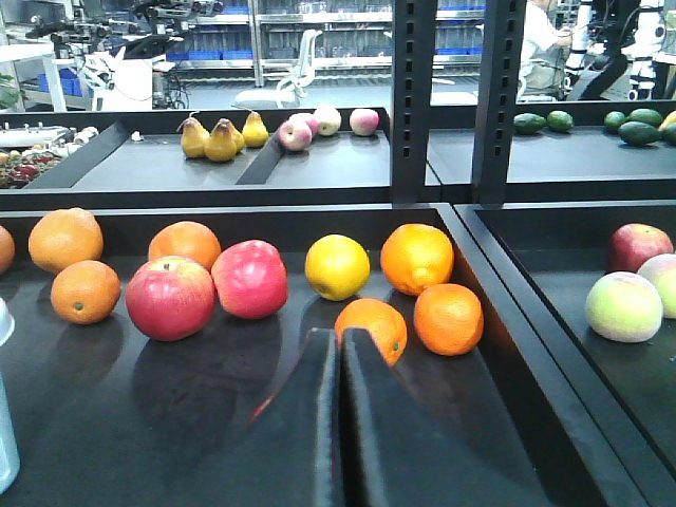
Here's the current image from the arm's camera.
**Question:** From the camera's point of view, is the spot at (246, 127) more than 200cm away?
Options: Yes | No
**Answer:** No

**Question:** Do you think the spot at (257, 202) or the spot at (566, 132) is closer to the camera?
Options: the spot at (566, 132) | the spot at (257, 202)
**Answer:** the spot at (257, 202)

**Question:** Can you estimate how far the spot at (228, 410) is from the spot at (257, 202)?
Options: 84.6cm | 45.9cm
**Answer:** 45.9cm

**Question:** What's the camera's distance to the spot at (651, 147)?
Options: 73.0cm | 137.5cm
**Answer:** 137.5cm

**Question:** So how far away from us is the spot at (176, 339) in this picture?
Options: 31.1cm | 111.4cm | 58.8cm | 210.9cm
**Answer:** 58.8cm

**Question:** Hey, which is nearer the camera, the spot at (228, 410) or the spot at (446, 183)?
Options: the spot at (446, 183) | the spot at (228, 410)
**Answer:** the spot at (228, 410)

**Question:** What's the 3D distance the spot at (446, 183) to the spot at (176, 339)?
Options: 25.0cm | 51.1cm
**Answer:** 51.1cm

